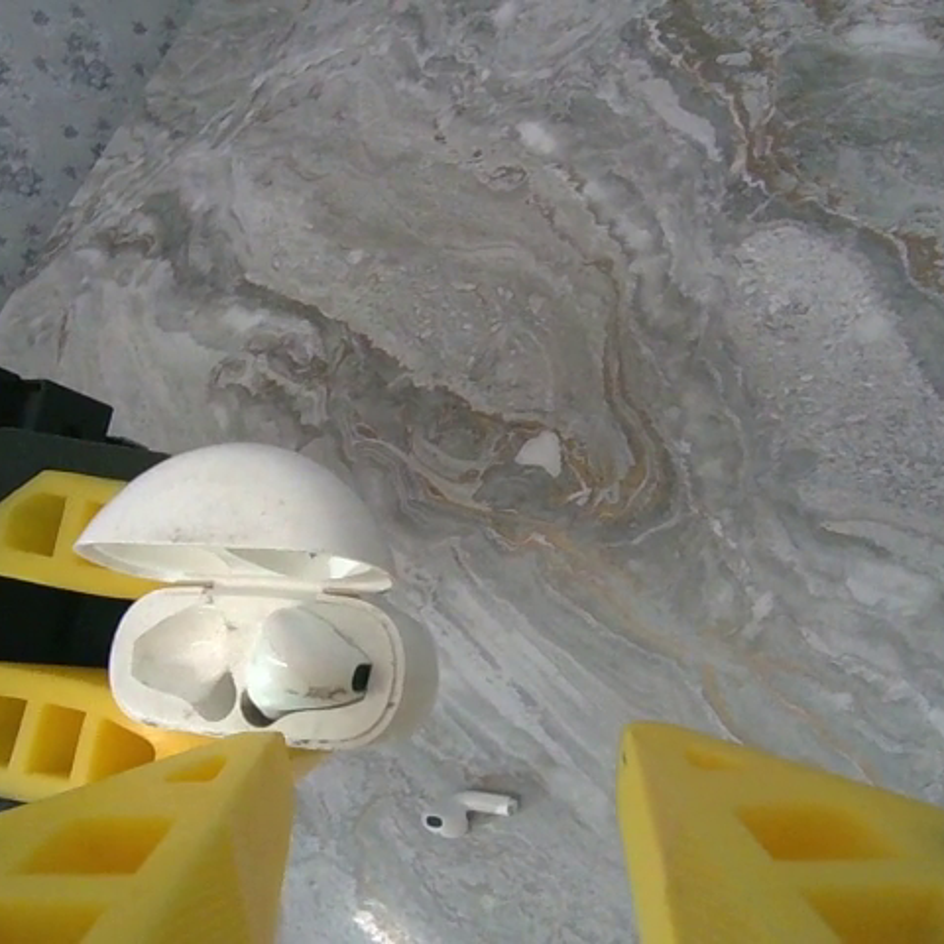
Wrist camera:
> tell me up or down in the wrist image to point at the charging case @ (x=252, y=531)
Nudge it up.
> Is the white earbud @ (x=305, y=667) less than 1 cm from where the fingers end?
no
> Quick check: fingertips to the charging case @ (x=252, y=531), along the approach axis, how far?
1.4 cm from the fingertips.
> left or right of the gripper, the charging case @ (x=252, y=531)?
Easy: left.
